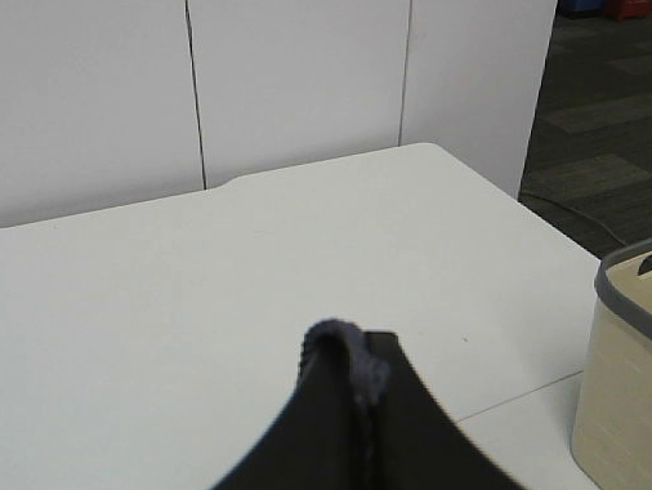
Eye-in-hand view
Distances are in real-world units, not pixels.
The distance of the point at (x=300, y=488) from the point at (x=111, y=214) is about 101.1 cm.
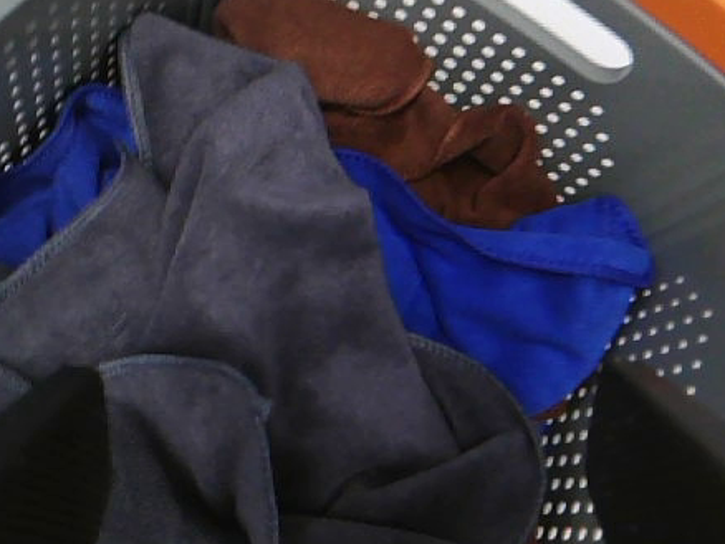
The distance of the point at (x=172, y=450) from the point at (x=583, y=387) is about 17.5 cm.
